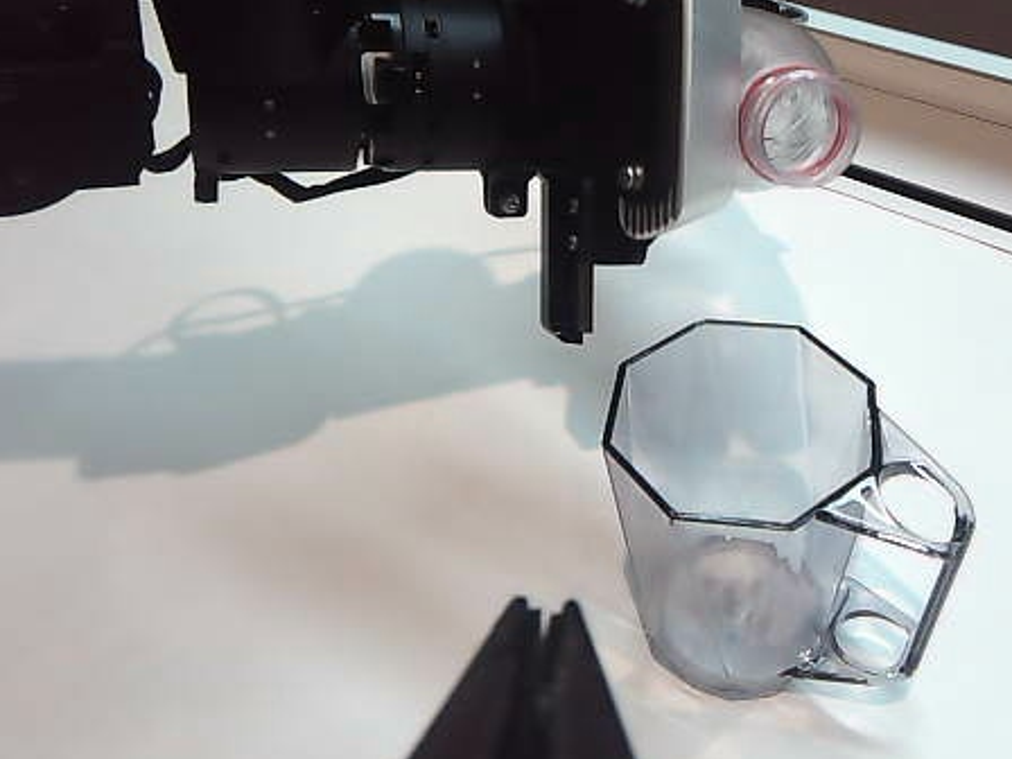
The physical width of the mug at (755, 452) comes out to 9.4 centimetres.
The distance between the camera and the mug at (755, 452) comes out to 35.6 centimetres.
